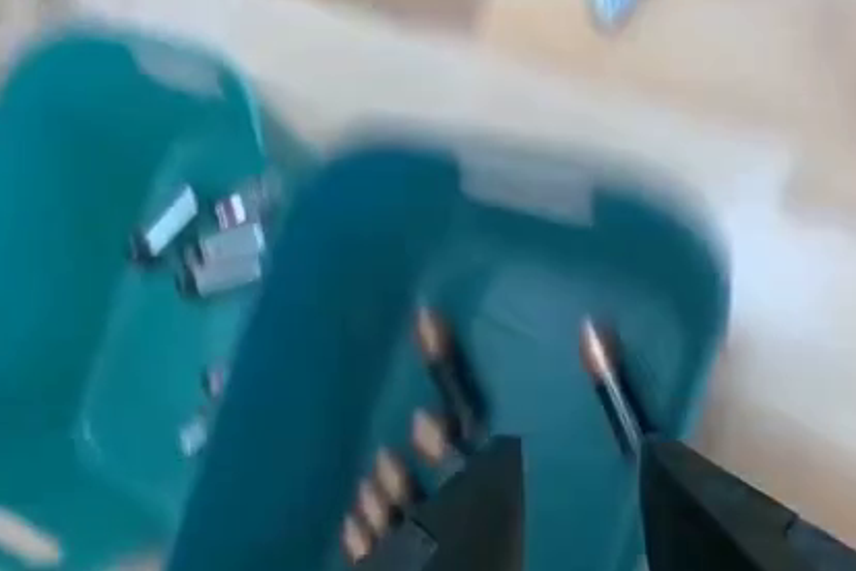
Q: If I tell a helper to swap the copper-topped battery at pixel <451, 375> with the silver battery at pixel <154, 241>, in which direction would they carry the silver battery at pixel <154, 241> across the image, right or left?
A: right
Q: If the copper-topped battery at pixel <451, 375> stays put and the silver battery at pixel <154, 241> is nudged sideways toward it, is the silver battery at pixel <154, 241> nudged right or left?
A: right
